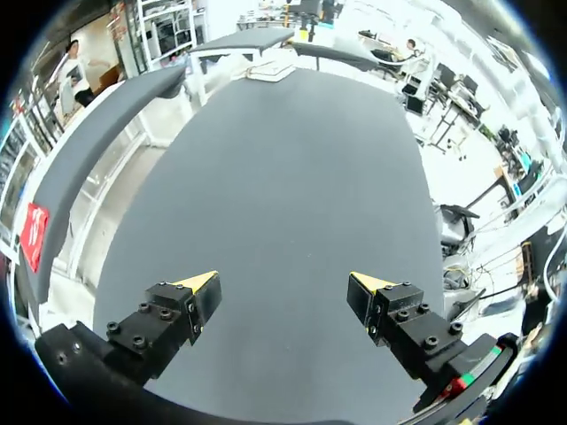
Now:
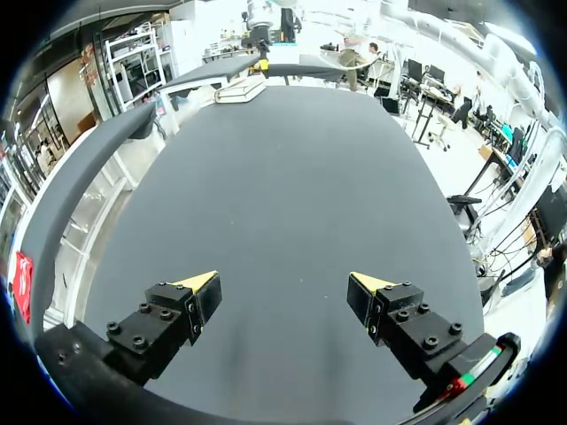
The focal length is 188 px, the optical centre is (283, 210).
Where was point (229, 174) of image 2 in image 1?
[252, 149]
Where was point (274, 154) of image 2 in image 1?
[292, 138]
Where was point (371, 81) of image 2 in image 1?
[403, 74]
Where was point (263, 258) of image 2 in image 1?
[270, 220]
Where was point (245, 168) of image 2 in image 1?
[266, 146]
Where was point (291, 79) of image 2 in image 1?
[322, 61]
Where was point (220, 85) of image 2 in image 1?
[251, 56]
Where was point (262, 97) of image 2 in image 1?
[291, 79]
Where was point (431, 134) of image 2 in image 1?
[450, 140]
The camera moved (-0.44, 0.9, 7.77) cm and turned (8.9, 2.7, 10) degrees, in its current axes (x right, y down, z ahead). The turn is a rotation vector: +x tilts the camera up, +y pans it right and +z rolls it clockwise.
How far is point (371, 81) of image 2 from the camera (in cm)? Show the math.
Same point in image 1: (403, 74)
Lens distortion: too large to triangulate
Depth ≈ 328.7 cm
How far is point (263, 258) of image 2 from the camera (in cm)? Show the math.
Same point in image 1: (270, 220)
Lens distortion: small
Without the rotation = (270, 220) rotated by (-8.9, -2.7, -10) degrees = (265, 253)
Shift in y = 253 − 258 = -5 px, too small to triangulate
Depth ≈ 24.2 cm
